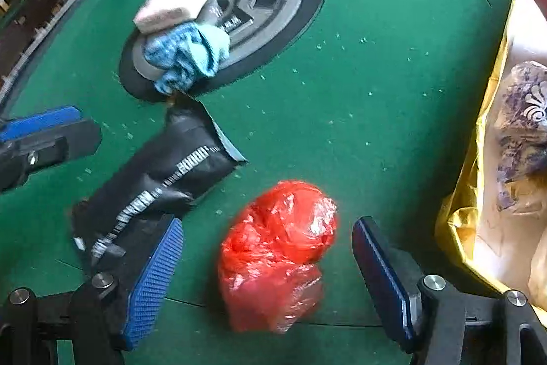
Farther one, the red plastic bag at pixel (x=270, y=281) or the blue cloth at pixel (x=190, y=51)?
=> Between the red plastic bag at pixel (x=270, y=281) and the blue cloth at pixel (x=190, y=51), the more distant from the lens is the blue cloth.
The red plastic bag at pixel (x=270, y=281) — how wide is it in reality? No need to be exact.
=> In reality, the red plastic bag at pixel (x=270, y=281) is 4 cm wide.
